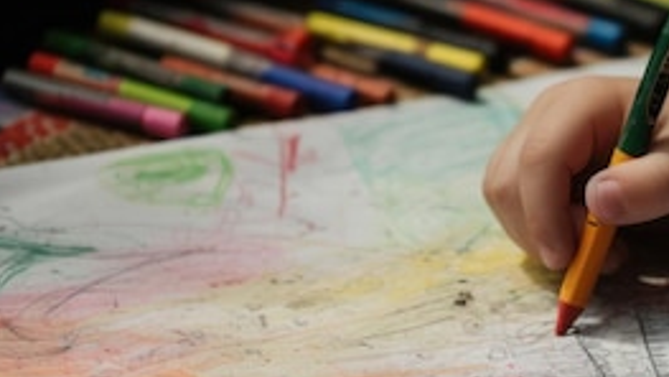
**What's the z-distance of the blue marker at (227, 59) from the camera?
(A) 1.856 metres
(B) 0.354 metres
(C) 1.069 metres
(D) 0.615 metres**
C

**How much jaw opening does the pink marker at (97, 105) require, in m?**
0.011 metres

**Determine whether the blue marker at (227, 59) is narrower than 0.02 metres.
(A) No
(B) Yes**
B

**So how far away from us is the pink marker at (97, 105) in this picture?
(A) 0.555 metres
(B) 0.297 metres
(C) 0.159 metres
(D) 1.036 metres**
D

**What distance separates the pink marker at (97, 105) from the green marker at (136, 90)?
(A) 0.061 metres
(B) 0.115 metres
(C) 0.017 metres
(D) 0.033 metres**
C

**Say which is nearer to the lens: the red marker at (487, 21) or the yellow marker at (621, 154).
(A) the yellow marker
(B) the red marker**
A

